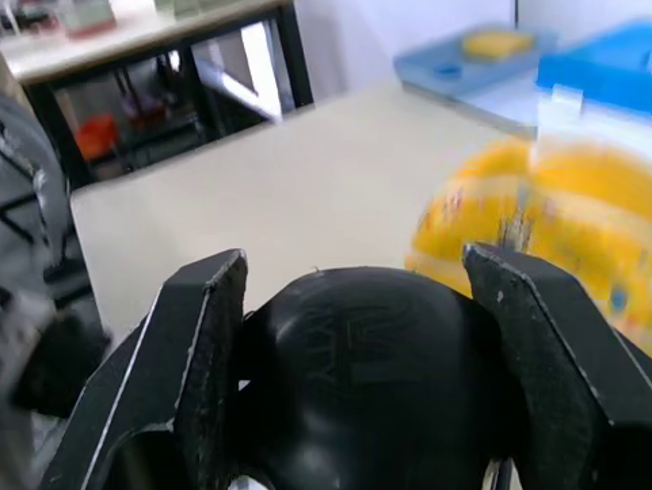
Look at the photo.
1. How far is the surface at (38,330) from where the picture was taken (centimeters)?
Depth: 29.6 cm.
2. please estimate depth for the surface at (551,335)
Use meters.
About 0.068 m from the camera.
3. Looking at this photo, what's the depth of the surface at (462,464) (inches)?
Depth: 2.6 in.
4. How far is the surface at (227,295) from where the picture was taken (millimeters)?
That's 83 mm.
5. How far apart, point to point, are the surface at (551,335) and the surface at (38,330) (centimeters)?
They're about 30.2 cm apart.
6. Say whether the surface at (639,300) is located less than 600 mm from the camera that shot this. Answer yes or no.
yes
